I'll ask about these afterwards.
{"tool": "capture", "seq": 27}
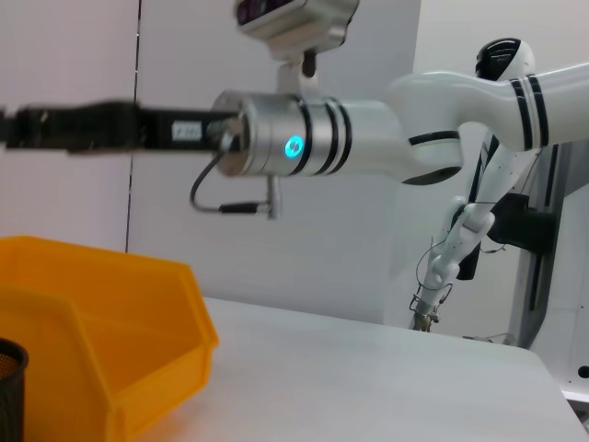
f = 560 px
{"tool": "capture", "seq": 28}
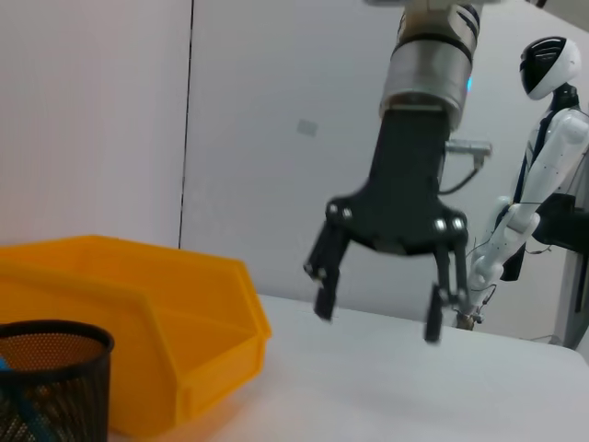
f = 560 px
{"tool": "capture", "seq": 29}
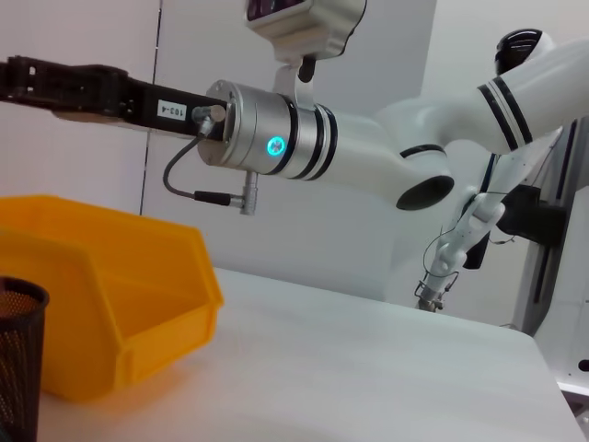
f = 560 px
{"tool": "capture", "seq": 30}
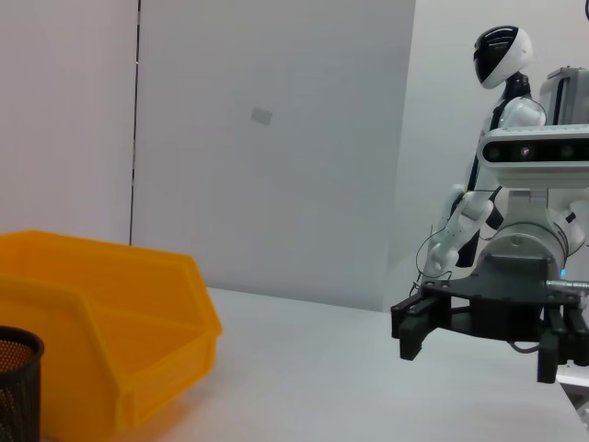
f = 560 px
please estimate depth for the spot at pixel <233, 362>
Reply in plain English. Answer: Along the camera's viewing axis, the spot at pixel <233, 362> is 57.3 cm out.
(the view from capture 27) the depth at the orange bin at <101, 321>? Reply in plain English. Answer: The camera is separated from the orange bin at <101, 321> by 49.7 cm.
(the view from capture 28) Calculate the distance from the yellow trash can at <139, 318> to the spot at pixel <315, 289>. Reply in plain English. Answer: A straight line from the yellow trash can at <139, 318> to the spot at pixel <315, 289> would be 48.8 cm long.
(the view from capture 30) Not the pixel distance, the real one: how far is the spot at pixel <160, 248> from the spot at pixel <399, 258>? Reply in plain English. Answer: The spot at pixel <160, 248> and the spot at pixel <399, 258> are 161.5 cm apart.
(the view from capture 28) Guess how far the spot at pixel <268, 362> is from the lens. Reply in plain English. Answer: The range from the camera to the spot at pixel <268, 362> is 59.6 cm.
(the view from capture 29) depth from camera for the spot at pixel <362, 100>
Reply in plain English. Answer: The depth at the spot at pixel <362, 100> is 79.4 cm.
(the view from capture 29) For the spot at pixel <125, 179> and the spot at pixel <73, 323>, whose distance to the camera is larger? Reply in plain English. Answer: As for the spot at pixel <125, 179> and the spot at pixel <73, 323>, the farther away is the spot at pixel <125, 179>.
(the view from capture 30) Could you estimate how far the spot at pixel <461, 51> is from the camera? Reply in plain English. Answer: In camera coordinates, the spot at pixel <461, 51> has a depth of 218.6 cm.
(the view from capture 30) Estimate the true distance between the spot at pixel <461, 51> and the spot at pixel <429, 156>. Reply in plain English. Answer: The actual distance between the spot at pixel <461, 51> and the spot at pixel <429, 156> is close to 41.6 cm.
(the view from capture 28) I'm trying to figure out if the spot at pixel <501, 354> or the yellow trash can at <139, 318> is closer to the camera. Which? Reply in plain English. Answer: Looking at the spot at pixel <501, 354> and the yellow trash can at <139, 318>, what sits nearer the lens is the yellow trash can at <139, 318>.
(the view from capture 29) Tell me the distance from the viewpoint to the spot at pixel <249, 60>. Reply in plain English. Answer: From where the picture was taken, the spot at pixel <249, 60> is about 82.6 cm away.
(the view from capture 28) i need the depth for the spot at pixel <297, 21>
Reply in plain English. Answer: The camera sees the spot at pixel <297, 21> at a depth of 82.6 cm.
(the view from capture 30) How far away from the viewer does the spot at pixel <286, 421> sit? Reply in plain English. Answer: The estimated depth of the spot at pixel <286, 421> from the camera is 46.2 cm.
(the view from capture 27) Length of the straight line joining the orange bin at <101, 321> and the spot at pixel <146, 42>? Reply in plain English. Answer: The direct distance between the orange bin at <101, 321> and the spot at pixel <146, 42> works out to 47.9 cm.
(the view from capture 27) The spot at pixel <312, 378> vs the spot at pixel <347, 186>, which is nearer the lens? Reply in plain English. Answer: In the depth comparison of the spot at pixel <312, 378> and the spot at pixel <347, 186>, the closer one is the spot at pixel <312, 378>.
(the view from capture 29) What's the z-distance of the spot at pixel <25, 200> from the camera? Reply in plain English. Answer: In camera coordinates, the spot at pixel <25, 200> has a depth of 54.1 cm.
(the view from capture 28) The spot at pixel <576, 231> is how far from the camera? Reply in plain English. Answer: The depth at the spot at pixel <576, 231> is 186.6 cm.
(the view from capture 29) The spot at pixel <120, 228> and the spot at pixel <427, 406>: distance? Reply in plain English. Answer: A string stretched from the spot at pixel <120, 228> to the spot at pixel <427, 406> would measure 31.8 cm.
